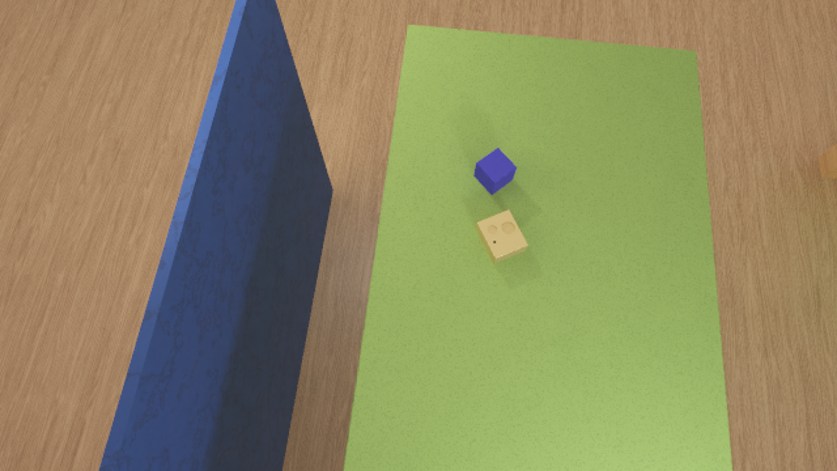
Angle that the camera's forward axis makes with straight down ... 21 degrees
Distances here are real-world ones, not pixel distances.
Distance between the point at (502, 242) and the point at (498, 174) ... 12.5 centimeters
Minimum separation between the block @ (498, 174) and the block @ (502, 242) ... 4.9 centimeters
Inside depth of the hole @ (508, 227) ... 0.6 centimeters
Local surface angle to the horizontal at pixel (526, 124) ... 0 degrees
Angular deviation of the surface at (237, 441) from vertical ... 0 degrees
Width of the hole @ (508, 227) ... 2.5 centimeters
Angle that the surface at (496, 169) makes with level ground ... 1 degree
